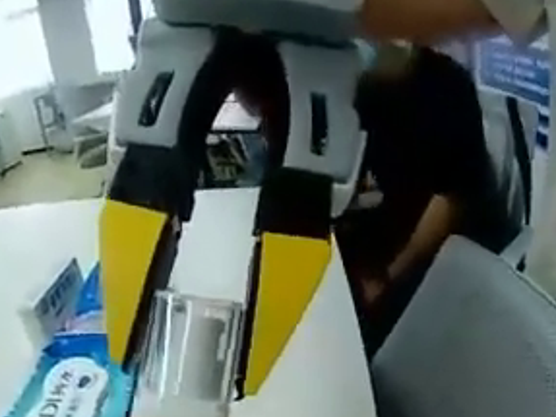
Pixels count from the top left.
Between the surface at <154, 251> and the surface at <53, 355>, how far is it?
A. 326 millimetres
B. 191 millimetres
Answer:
A
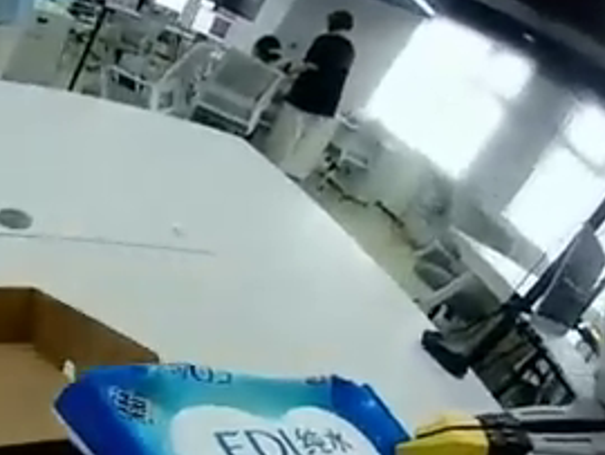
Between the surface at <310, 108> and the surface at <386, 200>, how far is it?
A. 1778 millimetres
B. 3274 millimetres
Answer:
A
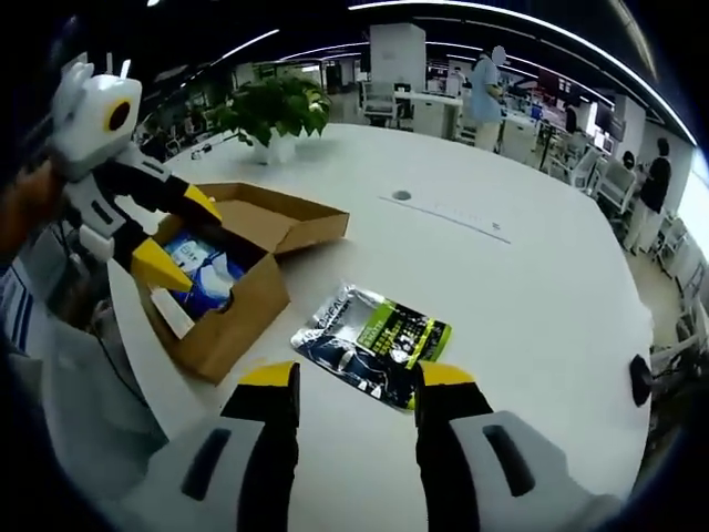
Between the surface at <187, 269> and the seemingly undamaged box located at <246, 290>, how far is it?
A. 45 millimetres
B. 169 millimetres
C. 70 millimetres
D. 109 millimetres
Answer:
B
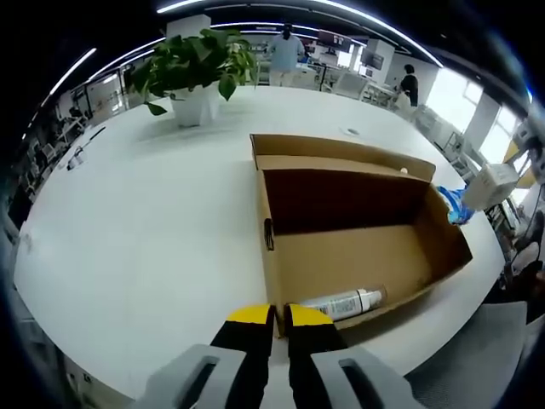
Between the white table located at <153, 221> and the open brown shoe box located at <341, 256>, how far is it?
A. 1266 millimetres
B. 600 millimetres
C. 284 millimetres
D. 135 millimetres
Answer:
C
